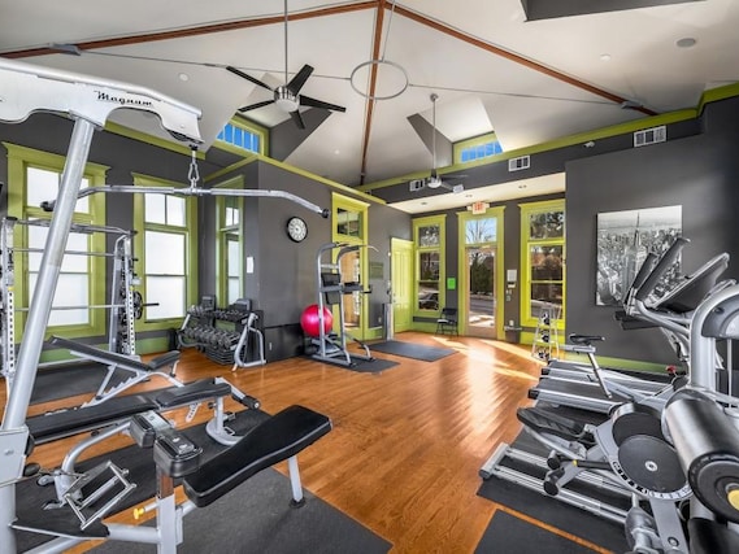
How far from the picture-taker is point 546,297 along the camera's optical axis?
6.59m

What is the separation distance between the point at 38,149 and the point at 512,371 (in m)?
7.45

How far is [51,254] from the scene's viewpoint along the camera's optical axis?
1171 millimetres

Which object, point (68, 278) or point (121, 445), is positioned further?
point (68, 278)

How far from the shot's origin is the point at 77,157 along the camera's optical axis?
4.01 feet

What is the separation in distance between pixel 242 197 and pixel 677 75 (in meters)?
6.18

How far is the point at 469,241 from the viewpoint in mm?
7757

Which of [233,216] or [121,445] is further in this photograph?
[233,216]

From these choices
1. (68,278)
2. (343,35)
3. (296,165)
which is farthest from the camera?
(296,165)

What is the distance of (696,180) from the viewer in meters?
4.12

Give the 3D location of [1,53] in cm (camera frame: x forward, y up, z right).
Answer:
(386, 254, -417)

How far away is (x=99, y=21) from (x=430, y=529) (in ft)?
17.9

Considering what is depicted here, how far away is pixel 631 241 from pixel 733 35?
7.92ft

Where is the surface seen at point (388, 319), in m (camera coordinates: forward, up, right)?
(7.34, -0.98, 0.47)

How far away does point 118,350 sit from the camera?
12.8ft

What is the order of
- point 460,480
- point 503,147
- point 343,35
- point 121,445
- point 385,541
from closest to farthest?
point 385,541 → point 460,480 → point 121,445 → point 343,35 → point 503,147

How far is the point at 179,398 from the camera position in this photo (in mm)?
2170

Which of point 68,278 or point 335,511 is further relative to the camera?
point 68,278

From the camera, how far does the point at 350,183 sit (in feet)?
28.1

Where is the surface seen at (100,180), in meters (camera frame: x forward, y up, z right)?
(5.31, 1.52, -4.24)

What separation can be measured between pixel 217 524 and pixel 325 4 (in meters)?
4.77

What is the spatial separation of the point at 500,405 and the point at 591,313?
2685 millimetres

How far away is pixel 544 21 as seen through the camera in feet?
11.2
